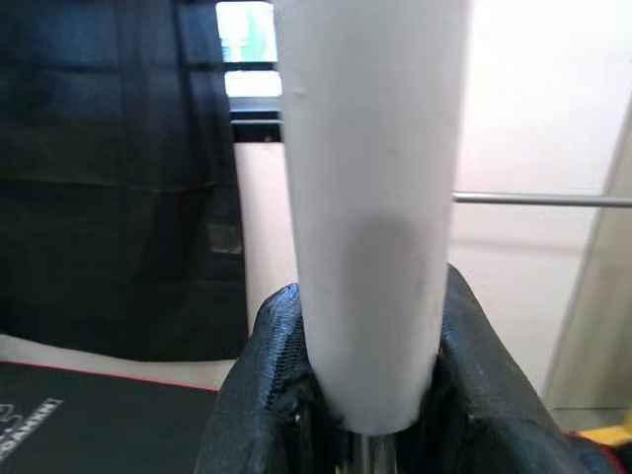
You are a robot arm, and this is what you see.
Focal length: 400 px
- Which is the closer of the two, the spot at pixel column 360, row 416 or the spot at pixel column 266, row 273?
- The spot at pixel column 360, row 416
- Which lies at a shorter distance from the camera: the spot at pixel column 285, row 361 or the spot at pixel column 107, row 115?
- The spot at pixel column 285, row 361
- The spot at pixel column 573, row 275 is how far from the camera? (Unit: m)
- 0.861 m
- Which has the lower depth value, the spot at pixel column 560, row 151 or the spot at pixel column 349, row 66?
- The spot at pixel column 349, row 66
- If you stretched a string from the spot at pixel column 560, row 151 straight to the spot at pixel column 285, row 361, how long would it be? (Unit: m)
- 0.853 m
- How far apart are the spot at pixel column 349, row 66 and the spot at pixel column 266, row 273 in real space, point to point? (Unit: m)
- 0.819 m
